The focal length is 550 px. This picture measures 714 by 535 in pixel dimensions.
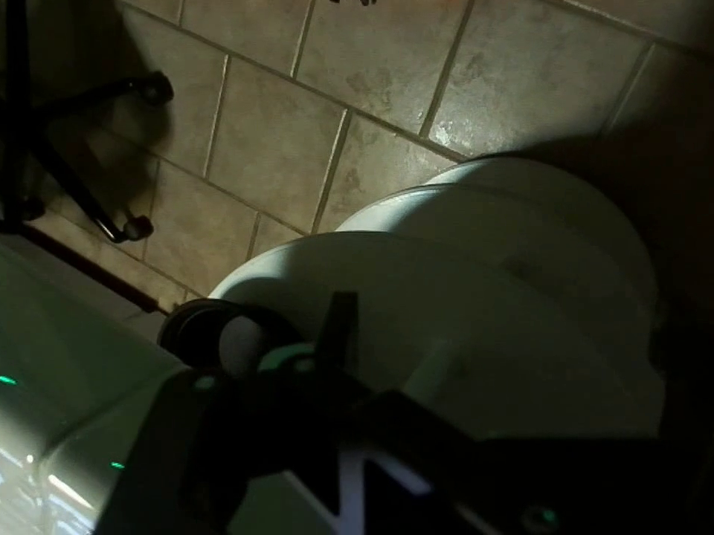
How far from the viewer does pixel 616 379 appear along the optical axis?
0.412 m

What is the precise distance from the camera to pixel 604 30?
0.903 m

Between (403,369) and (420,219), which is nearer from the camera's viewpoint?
(403,369)

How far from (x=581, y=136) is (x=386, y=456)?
1010mm

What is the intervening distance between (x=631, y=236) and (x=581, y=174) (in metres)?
0.158

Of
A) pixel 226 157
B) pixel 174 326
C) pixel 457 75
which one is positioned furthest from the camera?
pixel 226 157

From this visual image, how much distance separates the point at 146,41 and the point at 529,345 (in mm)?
1262

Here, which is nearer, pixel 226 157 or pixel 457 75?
pixel 457 75

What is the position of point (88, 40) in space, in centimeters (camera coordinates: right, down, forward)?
(-66.5, -56.8, 143.1)

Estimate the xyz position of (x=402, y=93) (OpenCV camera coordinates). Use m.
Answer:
(0.093, -0.350, 1.096)

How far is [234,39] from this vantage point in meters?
1.232

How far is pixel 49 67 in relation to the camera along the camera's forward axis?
5.007 feet

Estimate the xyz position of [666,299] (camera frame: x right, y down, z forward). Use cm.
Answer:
(58.7, 6.2, 99.2)

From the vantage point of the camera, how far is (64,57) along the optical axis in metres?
1.488

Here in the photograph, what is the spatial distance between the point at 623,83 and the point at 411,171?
43.0cm

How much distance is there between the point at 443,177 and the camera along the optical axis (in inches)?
41.04

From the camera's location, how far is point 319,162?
1.231m

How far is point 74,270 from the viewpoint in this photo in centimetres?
163.0

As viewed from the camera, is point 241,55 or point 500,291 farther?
point 241,55

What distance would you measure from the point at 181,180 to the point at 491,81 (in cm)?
82.5

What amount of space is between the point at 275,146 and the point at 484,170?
519 mm

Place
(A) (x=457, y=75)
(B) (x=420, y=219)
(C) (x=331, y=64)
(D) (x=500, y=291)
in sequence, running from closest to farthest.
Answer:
(D) (x=500, y=291)
(B) (x=420, y=219)
(A) (x=457, y=75)
(C) (x=331, y=64)

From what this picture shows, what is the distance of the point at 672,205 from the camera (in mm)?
938
